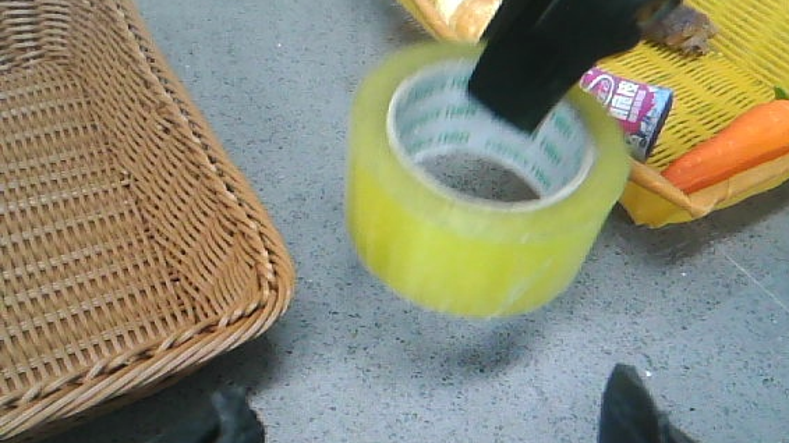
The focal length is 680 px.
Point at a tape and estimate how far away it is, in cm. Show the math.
Position in the image: (460, 252)
Edges: (349, 137), (596, 235)
Size in the image = √((596 - 349)² + (235 - 137)²) = 266 px
Physical size ≈ 9.8 cm
Distance from the camera = focal length · physical size / size in the image = 680 · 9.8 / 266 = 25.1 cm
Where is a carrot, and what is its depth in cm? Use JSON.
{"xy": [772, 127], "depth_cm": 44.5}
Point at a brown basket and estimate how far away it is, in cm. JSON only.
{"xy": [144, 258], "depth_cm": 35.5}
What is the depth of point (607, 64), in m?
0.550
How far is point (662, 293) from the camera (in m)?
0.398
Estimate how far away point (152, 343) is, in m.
0.260
